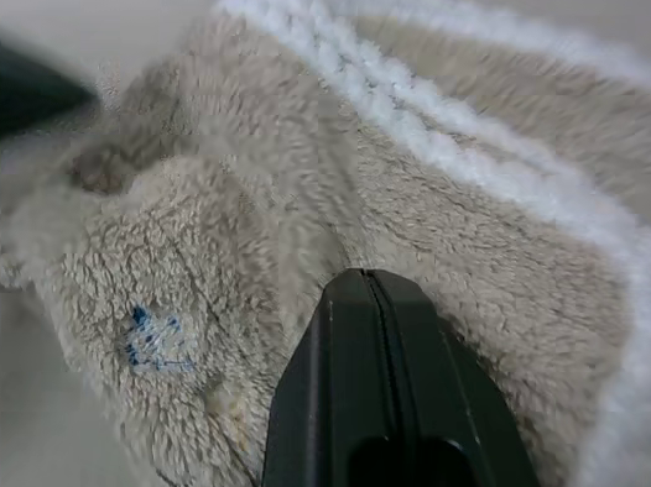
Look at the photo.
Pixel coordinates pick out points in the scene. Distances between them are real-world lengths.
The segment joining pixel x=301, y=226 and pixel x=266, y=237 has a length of 0.007 meters.
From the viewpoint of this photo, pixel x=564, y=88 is 0.101 meters away.
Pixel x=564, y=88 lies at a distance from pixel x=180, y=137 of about 0.085 meters.
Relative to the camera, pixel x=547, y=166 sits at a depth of 0.093 meters.
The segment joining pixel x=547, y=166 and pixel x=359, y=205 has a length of 0.037 meters.
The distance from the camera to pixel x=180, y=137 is 0.112 meters.
